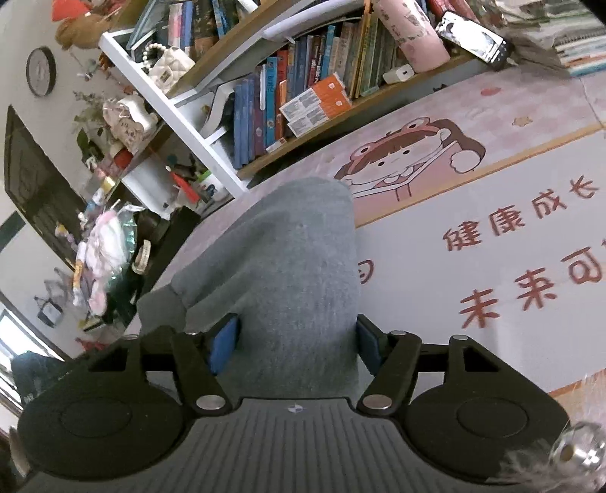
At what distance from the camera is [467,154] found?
238mm

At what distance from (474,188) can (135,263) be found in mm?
811

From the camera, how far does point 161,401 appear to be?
0.052m

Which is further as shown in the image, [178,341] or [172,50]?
[172,50]

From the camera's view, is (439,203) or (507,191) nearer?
(507,191)

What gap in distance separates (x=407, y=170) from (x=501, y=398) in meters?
0.289

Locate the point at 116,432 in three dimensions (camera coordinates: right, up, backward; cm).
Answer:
(-3.5, -3.6, -3.9)

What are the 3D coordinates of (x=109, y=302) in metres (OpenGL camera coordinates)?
(-0.531, -0.147, -0.688)

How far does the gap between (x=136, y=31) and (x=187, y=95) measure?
24.3cm

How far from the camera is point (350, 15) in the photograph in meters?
0.434

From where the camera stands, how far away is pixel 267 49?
59.8 centimetres

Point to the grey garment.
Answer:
[295,266]

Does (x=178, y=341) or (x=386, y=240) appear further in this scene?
(x=386, y=240)

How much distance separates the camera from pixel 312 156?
22.60 inches

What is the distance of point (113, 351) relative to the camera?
7.1 centimetres

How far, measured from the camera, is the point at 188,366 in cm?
6.9

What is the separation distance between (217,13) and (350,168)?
518mm

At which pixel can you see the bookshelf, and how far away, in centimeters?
(353, 111), 52.7 centimeters

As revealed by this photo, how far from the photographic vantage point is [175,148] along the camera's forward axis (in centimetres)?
100.2

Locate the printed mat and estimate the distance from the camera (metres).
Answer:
(492,235), 0.159 metres
